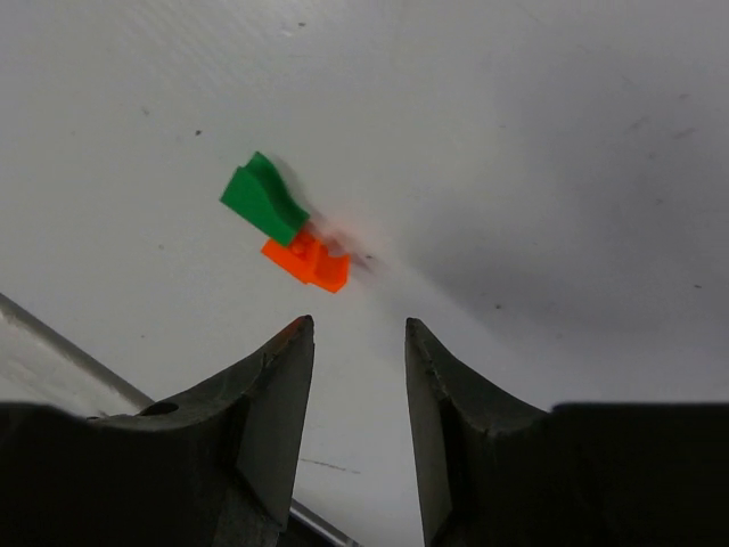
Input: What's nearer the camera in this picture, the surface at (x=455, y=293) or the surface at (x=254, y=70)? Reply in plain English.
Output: Between the surface at (x=455, y=293) and the surface at (x=254, y=70), the one more in the foreground is the surface at (x=254, y=70).
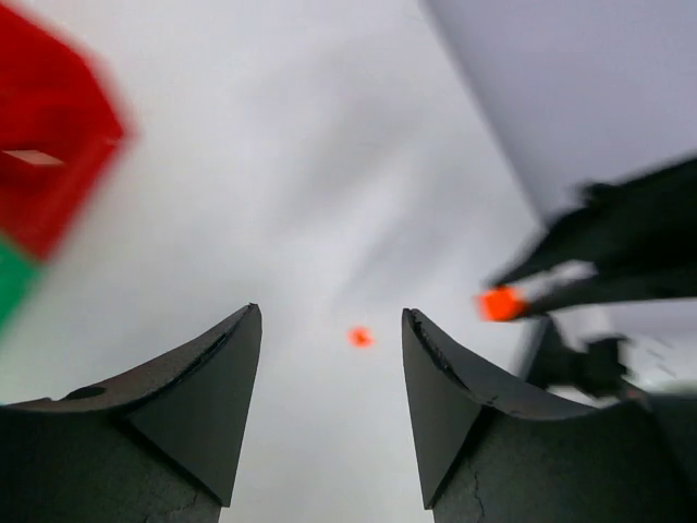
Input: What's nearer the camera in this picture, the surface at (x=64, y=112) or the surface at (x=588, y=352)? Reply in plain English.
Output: Between the surface at (x=64, y=112) and the surface at (x=588, y=352), the one more in the foreground is the surface at (x=64, y=112).
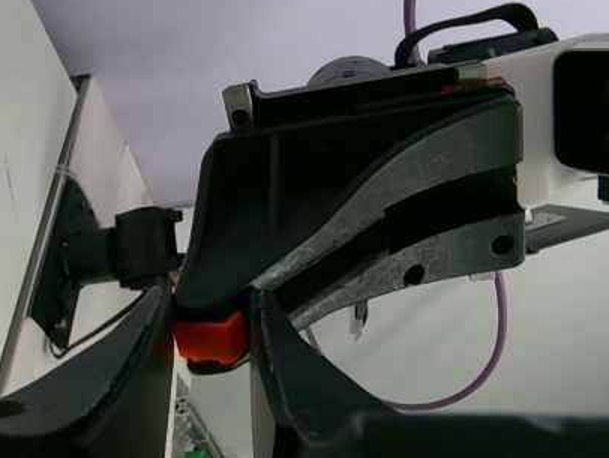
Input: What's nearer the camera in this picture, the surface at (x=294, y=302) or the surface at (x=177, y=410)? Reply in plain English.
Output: Between the surface at (x=294, y=302) and the surface at (x=177, y=410), the one more in the foreground is the surface at (x=294, y=302).
